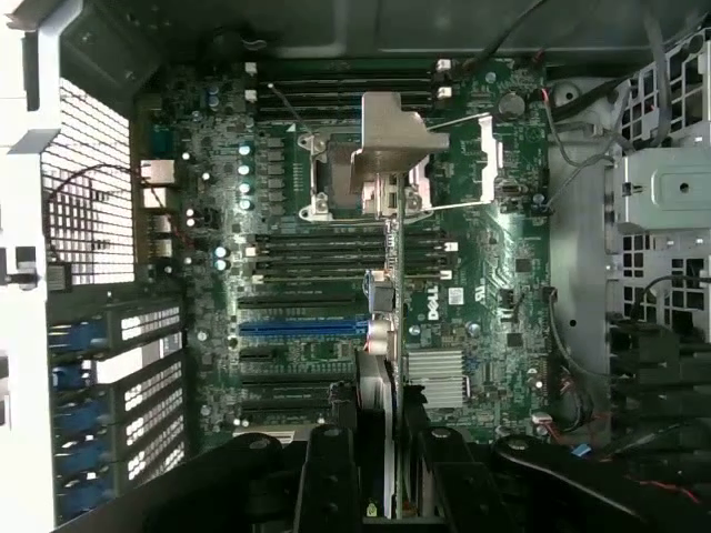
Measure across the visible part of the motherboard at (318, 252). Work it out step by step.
True size ≈ 29.2 cm
Edges: (170, 257), (547, 246)
Apparent size = √((547 - 170)² + (257 - 246)²) = 377 px
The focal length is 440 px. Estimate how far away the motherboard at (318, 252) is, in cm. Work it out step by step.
Depth = focal length × true size / apparent size = 440 × 29.2 / 377 = 34.1 cm
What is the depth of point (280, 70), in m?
0.33
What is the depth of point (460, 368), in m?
0.34
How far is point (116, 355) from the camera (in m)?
0.24
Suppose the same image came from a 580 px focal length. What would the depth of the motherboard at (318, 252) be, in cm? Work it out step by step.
Depth = focal length × true size / apparent size = 580 × 29.2 / 377 = 44.9 cm
